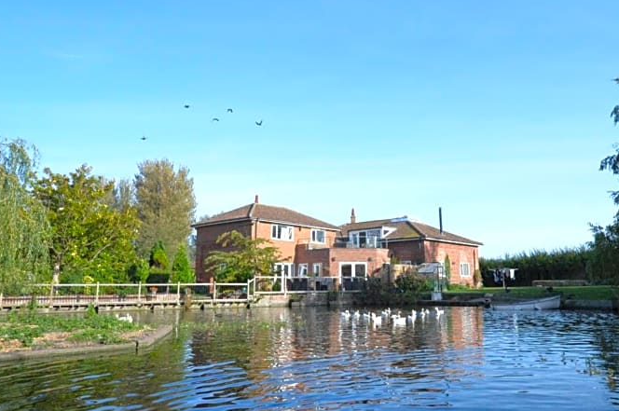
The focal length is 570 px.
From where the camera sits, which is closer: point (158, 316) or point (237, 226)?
point (158, 316)

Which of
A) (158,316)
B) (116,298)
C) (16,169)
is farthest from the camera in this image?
(116,298)

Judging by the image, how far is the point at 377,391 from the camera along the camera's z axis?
36.0 ft

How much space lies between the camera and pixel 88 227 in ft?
147

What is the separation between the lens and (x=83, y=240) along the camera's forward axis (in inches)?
1766

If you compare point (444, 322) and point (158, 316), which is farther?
point (158, 316)

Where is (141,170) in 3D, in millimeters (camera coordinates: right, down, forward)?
(-21421, -4550, 75615)

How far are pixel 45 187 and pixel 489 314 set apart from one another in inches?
1292

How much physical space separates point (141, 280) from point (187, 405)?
40.4 metres

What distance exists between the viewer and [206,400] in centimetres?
1061

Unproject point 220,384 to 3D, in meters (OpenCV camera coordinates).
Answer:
(-1.82, 3.70, 12.13)

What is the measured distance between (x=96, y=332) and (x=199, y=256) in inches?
1608

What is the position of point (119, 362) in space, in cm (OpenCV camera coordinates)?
(-474, 394, 1498)

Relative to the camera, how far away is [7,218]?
2043 cm

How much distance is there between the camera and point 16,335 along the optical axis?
17355 millimetres

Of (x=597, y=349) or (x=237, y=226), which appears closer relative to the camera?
(x=597, y=349)

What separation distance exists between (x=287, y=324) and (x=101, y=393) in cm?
1599

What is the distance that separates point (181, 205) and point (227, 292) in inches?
1250

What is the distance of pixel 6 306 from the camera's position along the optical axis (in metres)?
34.5

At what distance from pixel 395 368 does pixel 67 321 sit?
1339 centimetres

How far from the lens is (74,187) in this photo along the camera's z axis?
1766 inches

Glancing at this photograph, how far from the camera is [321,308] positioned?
41916 mm

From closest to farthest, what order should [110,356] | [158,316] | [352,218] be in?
[110,356] < [158,316] < [352,218]
